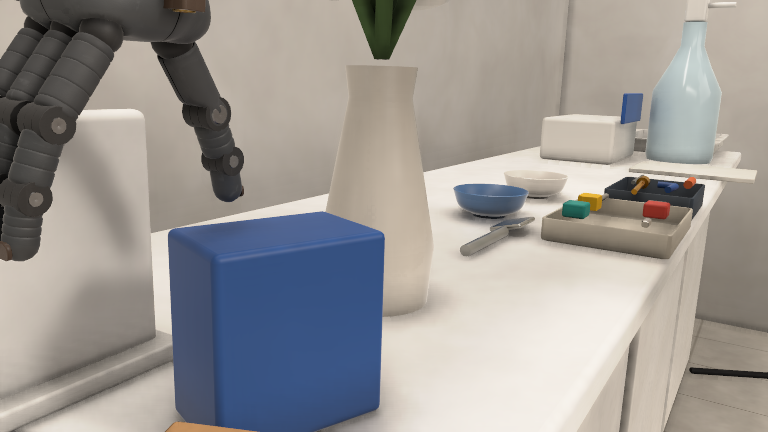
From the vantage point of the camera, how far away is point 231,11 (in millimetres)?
1282

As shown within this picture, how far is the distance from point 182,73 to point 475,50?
2.068 m

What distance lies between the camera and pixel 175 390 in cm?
42.3

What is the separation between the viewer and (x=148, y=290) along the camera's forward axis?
501mm

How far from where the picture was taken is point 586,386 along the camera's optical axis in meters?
0.496

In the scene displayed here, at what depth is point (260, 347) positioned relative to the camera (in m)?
0.371

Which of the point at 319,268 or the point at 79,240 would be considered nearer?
the point at 319,268

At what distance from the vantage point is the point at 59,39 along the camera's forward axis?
297mm

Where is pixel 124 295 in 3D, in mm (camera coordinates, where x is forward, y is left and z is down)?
(482, 200, 61)

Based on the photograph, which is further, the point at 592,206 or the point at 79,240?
the point at 592,206

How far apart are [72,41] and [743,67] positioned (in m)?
3.144

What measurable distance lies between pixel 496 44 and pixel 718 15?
1.161m

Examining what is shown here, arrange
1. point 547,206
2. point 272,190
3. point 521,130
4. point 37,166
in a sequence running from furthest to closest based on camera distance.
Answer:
1. point 521,130
2. point 272,190
3. point 547,206
4. point 37,166

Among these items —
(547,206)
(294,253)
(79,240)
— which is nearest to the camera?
(294,253)

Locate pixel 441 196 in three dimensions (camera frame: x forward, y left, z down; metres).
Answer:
(1.271, -0.117, -0.040)

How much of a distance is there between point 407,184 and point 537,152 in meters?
1.636

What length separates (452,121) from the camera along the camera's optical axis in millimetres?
2225

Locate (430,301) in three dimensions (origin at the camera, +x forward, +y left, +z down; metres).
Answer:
(0.662, -0.049, 0.090)

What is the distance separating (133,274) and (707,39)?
304.7 centimetres

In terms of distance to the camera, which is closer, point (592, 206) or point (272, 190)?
point (592, 206)

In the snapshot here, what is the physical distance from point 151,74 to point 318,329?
90.2 cm

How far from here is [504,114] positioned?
103.88 inches

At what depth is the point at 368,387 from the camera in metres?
0.428
